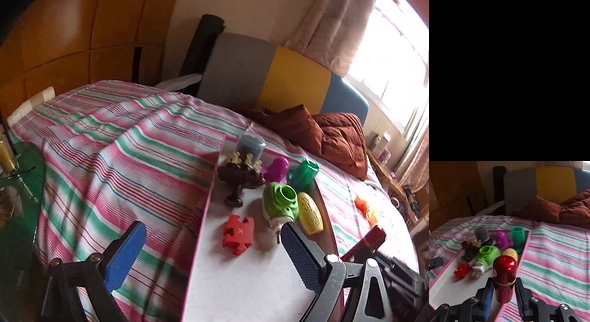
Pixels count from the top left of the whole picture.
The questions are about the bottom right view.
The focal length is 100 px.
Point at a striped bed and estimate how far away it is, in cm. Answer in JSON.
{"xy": [571, 270], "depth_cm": 18.9}
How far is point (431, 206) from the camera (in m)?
0.745
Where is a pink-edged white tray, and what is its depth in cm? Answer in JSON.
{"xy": [441, 286], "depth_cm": 21.9}
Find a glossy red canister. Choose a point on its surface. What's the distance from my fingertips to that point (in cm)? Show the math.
Where the fingertips would meet: at (504, 281), depth ≈ 12.9 cm
Glossy red canister: at (504, 278), depth ≈ 10.4 cm
Forward = object depth - fingertip depth = 10.4 - 12.9 = -2.5 cm
Right of the fingertips ≈ 0.0 cm
Down from the fingertips ≈ -1.0 cm
Total distance = sqrt(forward^2 + right^2 + down^2) = sqrt((-2.5)^2 + 0.0^2 + (-1.0)^2) = 2.7 cm
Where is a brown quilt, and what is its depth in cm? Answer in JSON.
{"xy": [579, 210], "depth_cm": 29.5}
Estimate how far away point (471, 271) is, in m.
0.245
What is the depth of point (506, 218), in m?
0.482
